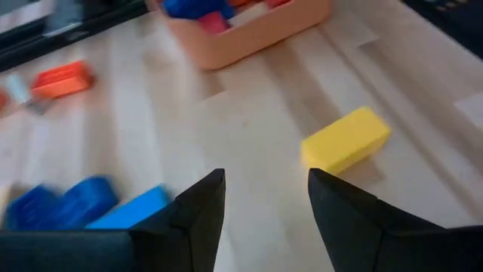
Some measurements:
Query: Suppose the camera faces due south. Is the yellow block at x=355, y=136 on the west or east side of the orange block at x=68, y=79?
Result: West.
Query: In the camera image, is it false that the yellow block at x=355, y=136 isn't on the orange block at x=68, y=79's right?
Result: Yes.
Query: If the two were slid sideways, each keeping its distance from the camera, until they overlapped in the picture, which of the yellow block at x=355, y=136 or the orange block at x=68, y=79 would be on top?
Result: The yellow block.
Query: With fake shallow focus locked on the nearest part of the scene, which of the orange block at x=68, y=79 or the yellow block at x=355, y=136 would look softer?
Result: The orange block.
